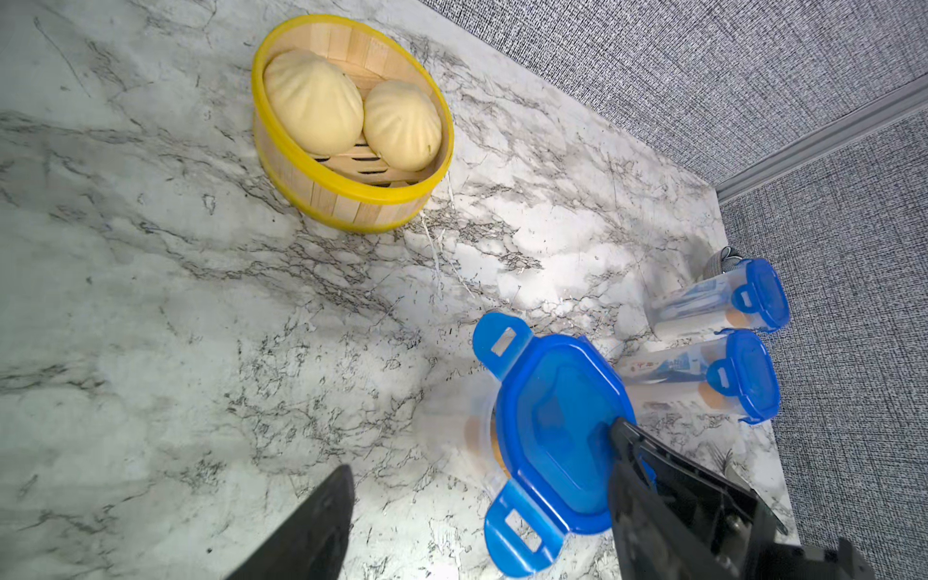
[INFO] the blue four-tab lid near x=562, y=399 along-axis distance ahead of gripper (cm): 5.7
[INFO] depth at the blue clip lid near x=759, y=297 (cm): 37.8
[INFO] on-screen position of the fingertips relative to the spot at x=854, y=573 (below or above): above
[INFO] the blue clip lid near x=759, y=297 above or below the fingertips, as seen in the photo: above
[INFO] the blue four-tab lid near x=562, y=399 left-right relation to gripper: right
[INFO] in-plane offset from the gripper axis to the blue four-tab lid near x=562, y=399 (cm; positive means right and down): [4.3, 2.6]
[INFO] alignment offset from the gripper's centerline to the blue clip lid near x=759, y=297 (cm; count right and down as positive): [33.2, 8.4]
